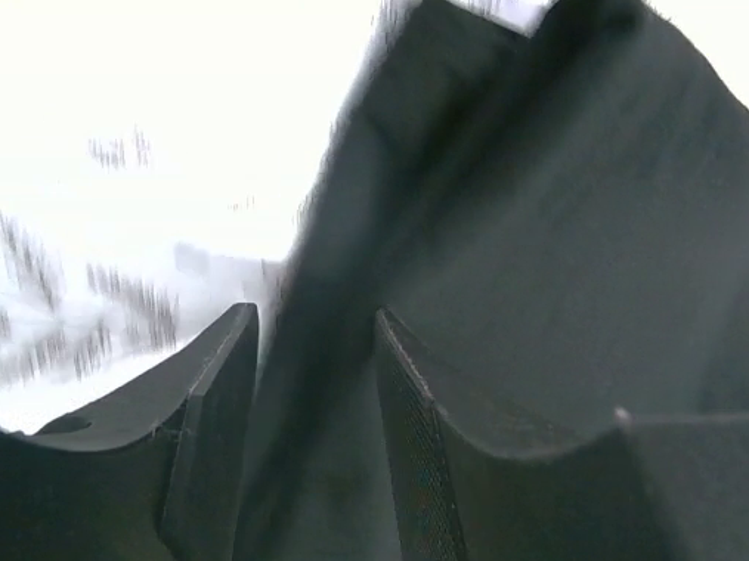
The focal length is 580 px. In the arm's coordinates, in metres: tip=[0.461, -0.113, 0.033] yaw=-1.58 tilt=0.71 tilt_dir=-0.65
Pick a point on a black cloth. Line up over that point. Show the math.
Black cloth: pixel (559, 200)
Where the gripper would land: (294, 306)
Offset right in the picture ≈ 0.090 m
Offset up in the picture ≈ 0.022 m
Picture right, in the arm's axes = (cos(yaw), sin(yaw)) = (cos(-1.58), sin(-1.58)) = (-0.009, -1.000)
Picture up, in the arm's axes = (-sin(yaw), cos(yaw)) = (1.000, -0.009)
Move = offset right × picture right + offset up × picture up = 0.090 × (-0.009, -1.000) + 0.022 × (1.000, -0.009) = (0.021, -0.090) m
Goal = tip + move = (0.461, -0.113) + (0.021, -0.090) = (0.482, -0.203) m
Distance to move = √(0.021² + (-0.090)²) = 0.092 m
Lined up to begin with (within 0.02 m)? 0.092 ≥ 0.02, so no
